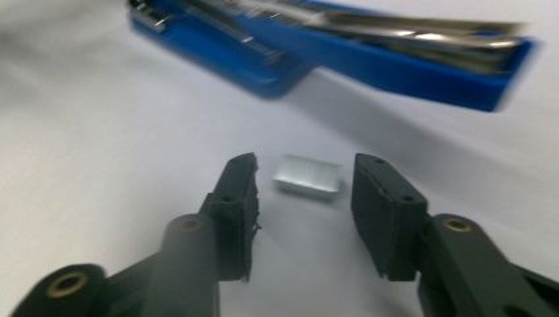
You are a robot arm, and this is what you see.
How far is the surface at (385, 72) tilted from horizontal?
89°
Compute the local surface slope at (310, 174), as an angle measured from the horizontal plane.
7°
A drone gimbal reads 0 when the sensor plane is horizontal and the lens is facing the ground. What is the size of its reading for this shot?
33°
